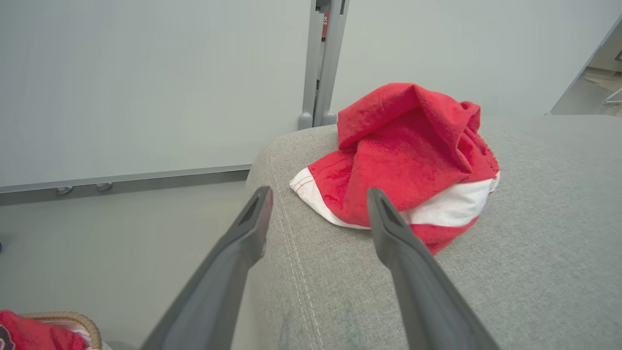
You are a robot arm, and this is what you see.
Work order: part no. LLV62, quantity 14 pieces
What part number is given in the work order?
The part number is LLV62.
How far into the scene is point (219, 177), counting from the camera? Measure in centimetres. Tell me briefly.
I'd say 75.4 cm.
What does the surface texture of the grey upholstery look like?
Finely speckled woven fabric
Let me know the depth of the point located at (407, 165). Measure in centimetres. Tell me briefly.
Around 19.3 cm.
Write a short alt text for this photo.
Gripper fingers reach toward a crumpled red and white cloth on grey upholstery.
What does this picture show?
A crumpled red and white piece of fabric lies on a grey upholstered surface in front of two dark gripper fingers, with pale panels behind it and part of a basket holding red fabric at the lower left.
